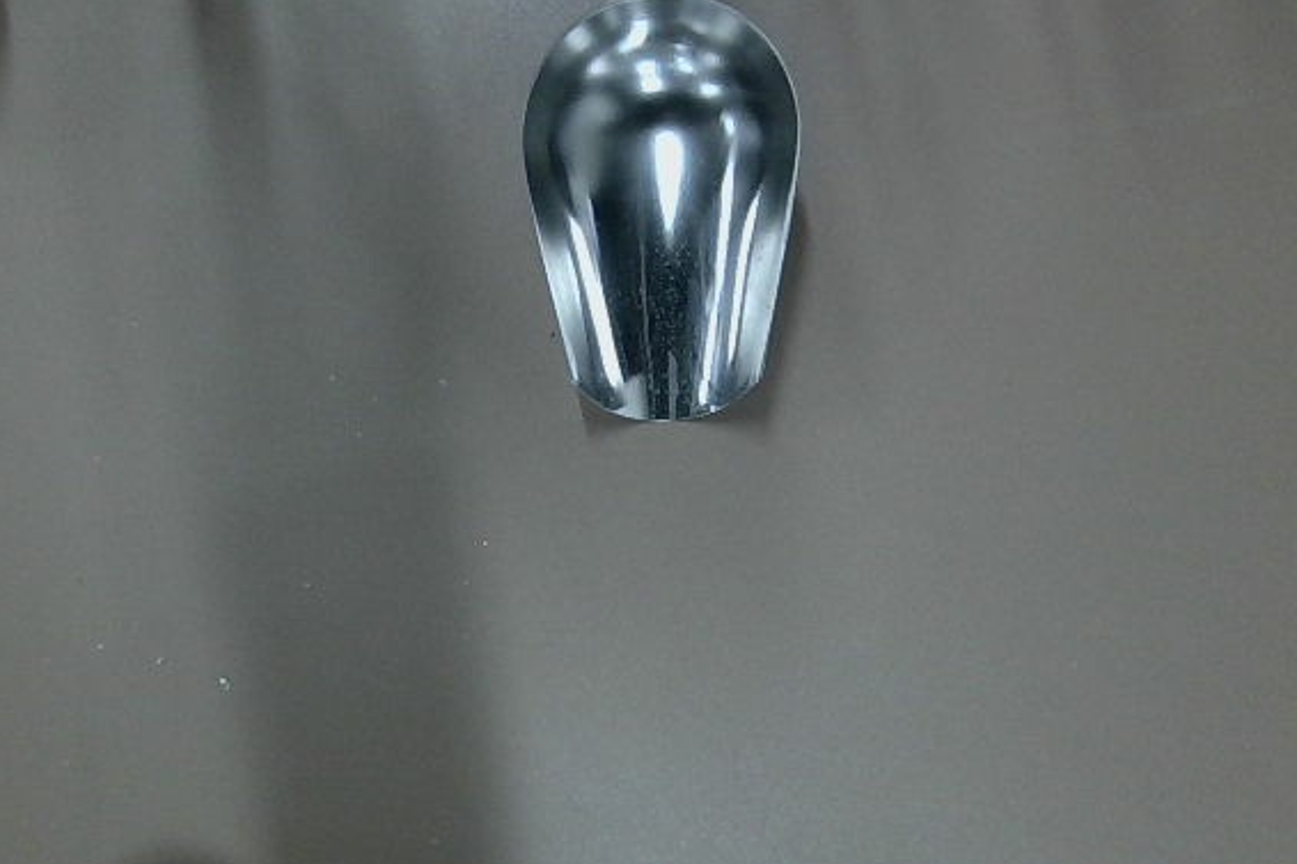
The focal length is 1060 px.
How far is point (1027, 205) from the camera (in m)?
0.394
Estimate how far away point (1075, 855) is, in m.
0.378
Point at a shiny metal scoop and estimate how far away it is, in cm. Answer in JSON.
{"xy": [663, 108], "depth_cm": 36.9}
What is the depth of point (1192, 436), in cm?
38.4
